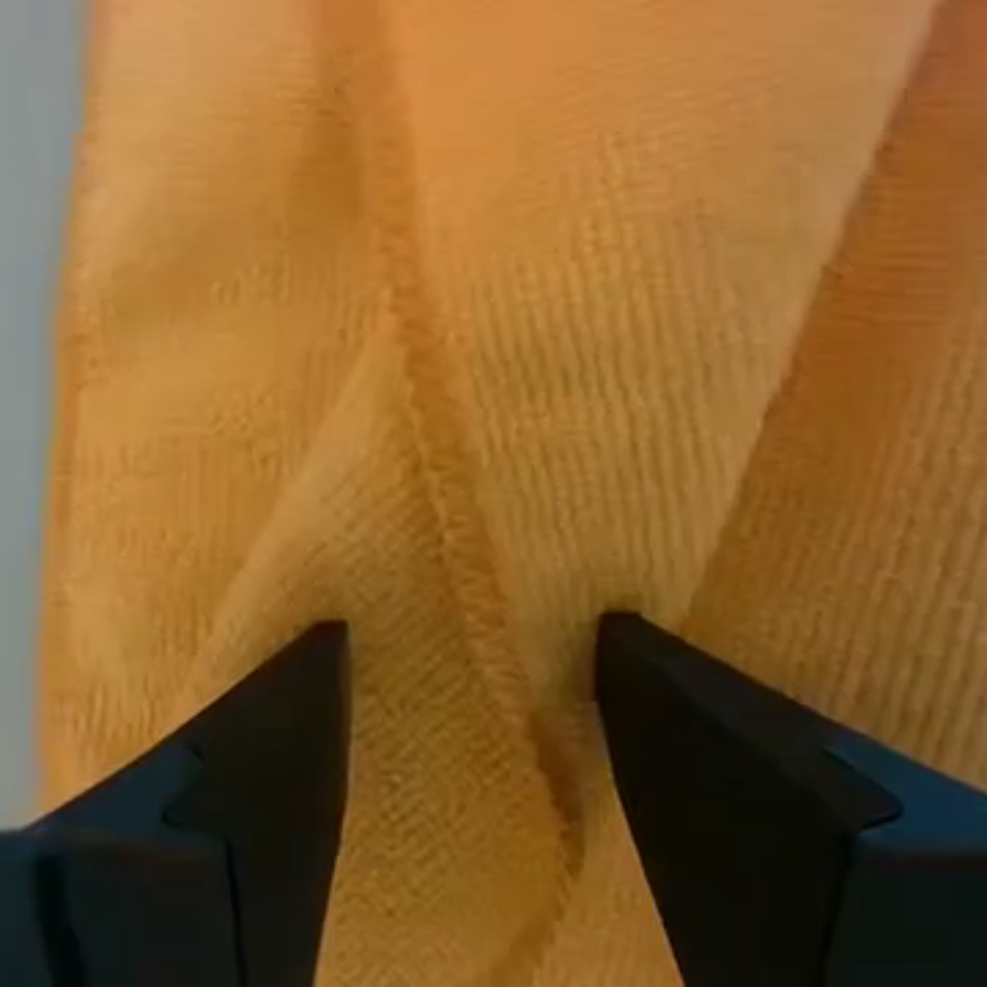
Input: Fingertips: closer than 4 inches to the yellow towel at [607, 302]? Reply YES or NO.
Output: YES
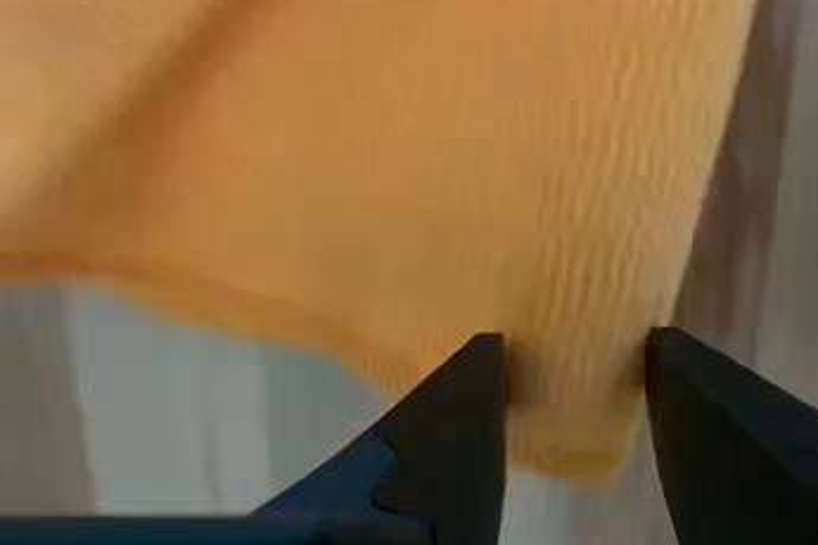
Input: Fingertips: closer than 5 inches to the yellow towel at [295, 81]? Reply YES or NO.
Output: YES
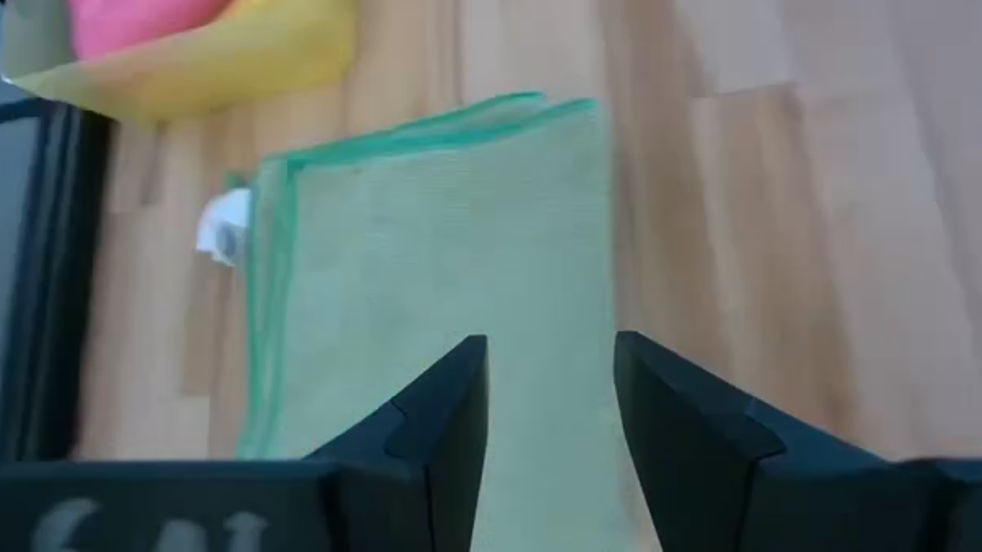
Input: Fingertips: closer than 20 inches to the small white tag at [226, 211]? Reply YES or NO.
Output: YES
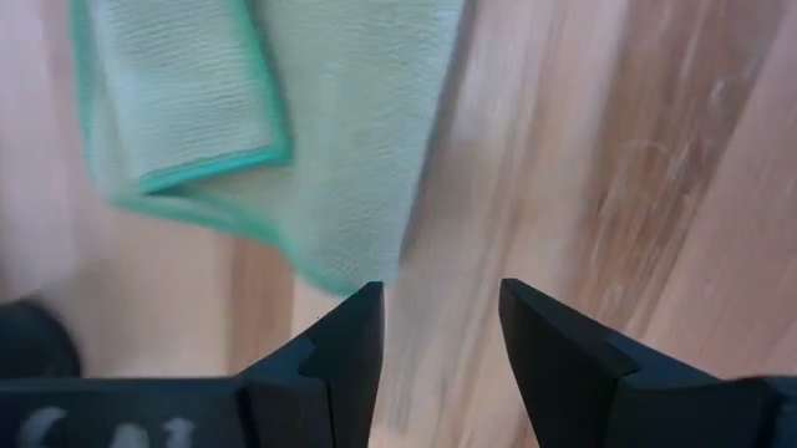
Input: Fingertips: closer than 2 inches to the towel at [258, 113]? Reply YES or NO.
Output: NO
